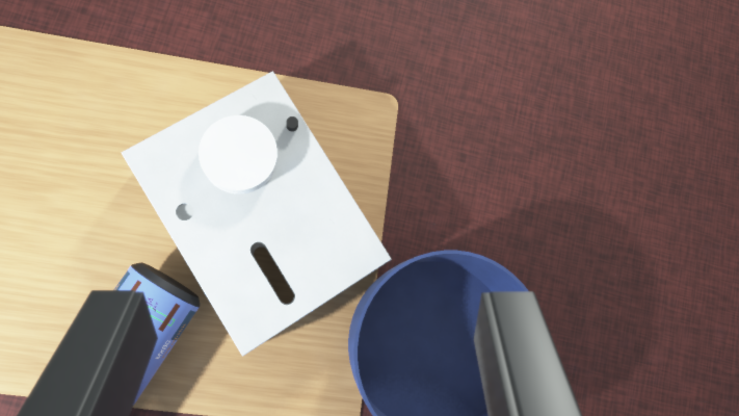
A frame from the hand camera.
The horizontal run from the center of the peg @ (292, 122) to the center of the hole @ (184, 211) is 0.093 metres.
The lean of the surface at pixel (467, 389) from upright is 90 degrees.
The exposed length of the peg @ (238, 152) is 0.015 metres.
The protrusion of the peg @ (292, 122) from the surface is 0.009 metres.
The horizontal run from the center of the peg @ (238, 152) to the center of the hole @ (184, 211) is 0.051 metres.
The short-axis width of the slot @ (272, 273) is 0.011 metres.
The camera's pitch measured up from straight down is 12 degrees.
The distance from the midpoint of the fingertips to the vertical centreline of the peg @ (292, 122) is 0.118 metres.
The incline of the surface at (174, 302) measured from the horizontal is 32 degrees.
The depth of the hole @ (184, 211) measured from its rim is 0.005 metres.
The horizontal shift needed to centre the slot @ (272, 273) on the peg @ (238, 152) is 0.082 metres.
